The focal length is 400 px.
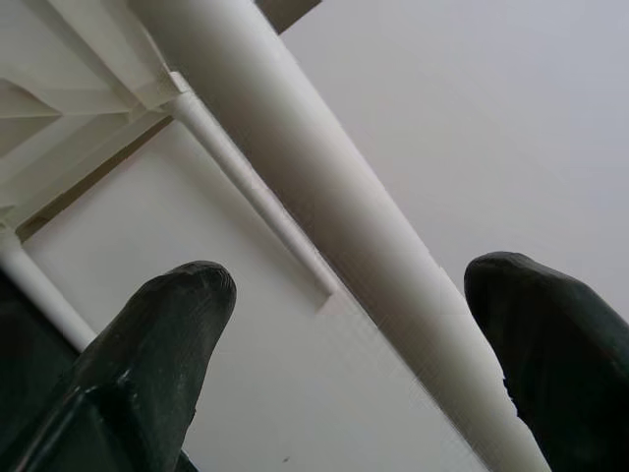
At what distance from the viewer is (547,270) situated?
0.078 m

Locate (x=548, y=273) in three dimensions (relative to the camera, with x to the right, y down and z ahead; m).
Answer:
(0.045, 0.010, 0.076)

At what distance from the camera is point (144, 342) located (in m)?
0.062

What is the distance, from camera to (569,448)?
0.066 meters

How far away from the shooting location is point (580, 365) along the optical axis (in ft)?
0.208

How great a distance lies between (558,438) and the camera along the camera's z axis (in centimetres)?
6.9

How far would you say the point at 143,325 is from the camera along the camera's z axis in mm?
64

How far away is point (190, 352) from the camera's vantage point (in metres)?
0.077

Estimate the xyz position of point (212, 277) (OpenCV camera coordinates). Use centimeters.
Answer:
(-2.4, 1.2, 9.1)

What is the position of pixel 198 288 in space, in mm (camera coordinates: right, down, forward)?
(-25, 13, 82)

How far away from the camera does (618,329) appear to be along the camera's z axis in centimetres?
6.2

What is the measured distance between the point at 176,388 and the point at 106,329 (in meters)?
0.016

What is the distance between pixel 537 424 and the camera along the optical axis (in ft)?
0.242
